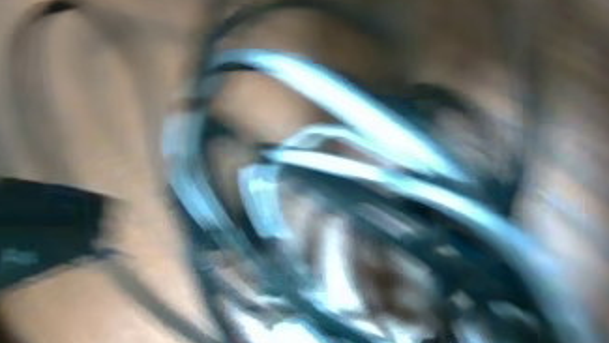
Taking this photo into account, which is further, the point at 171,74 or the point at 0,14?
the point at 0,14

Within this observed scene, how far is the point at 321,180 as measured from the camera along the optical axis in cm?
20.5

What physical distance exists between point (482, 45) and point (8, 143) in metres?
0.24

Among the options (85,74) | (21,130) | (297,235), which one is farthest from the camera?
(21,130)

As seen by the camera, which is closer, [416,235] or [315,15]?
[416,235]

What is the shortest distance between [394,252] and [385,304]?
2.0cm

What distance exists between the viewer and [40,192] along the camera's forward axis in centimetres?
10.8

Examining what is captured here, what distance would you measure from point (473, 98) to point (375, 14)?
44 millimetres

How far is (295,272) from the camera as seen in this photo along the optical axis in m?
0.22

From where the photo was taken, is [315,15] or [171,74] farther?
[171,74]

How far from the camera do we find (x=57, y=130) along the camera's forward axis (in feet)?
0.94

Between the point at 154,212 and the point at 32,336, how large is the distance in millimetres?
108

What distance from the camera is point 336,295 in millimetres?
213

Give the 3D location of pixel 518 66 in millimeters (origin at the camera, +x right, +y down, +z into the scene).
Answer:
(64, -32, 187)

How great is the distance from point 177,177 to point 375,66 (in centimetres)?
9.6

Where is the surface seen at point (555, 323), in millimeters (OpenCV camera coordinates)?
(73, 44, 178)

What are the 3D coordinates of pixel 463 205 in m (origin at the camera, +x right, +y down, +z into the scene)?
(0.047, 0.010, 0.182)

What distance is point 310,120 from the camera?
8.62 inches

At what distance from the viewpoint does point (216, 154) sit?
0.24 metres

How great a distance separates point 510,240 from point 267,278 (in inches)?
3.49

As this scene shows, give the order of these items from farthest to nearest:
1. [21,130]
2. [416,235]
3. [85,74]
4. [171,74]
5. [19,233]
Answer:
[21,130]
[85,74]
[171,74]
[416,235]
[19,233]

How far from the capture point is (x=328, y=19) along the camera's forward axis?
21.7 cm

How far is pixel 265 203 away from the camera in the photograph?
0.740 feet
